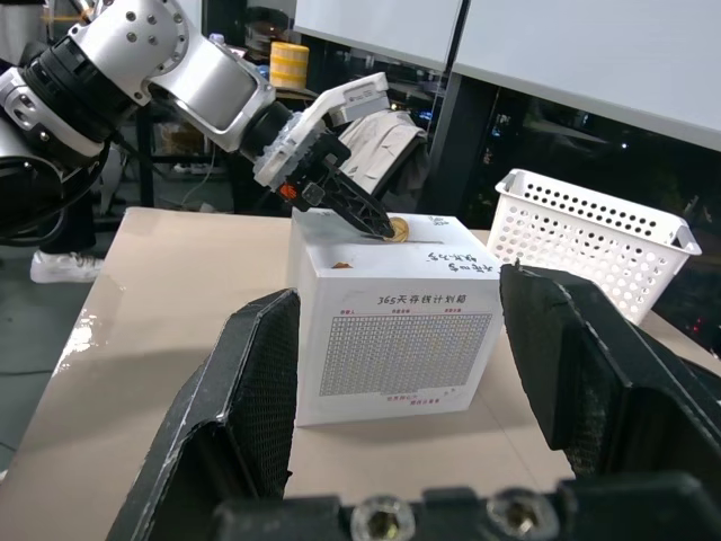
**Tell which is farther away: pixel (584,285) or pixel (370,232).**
Pixel (370,232) is deeper.

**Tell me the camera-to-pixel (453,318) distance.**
Around 33.5 cm.

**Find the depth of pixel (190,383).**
Roughly 6.6 cm.

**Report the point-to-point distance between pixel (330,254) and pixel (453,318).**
Best guess: 10.5 cm.

